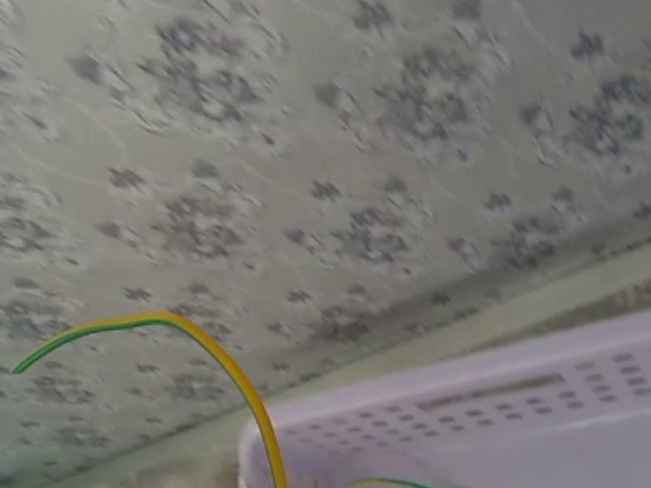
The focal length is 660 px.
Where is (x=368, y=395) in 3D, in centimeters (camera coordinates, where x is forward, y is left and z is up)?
(31.2, -2.0, -7.2)

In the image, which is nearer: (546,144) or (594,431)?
(546,144)

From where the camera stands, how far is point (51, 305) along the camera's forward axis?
33.4 centimetres

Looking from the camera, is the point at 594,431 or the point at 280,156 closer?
the point at 280,156

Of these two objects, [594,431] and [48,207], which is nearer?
[48,207]

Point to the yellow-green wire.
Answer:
(246, 388)

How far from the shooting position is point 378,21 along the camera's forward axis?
23.3 centimetres

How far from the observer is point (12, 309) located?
0.330 meters

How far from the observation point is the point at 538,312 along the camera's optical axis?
1.192ft

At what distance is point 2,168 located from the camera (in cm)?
25.4

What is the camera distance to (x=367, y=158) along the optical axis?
0.942 feet

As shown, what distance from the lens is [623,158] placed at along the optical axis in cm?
31.6

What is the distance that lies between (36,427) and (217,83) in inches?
12.94

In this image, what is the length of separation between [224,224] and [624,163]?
187 millimetres

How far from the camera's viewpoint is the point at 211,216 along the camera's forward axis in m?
0.299

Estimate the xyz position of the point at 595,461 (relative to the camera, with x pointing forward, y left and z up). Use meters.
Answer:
(0.320, -0.131, -0.106)

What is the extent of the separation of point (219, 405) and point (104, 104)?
0.285 meters

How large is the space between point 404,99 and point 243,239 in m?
0.103
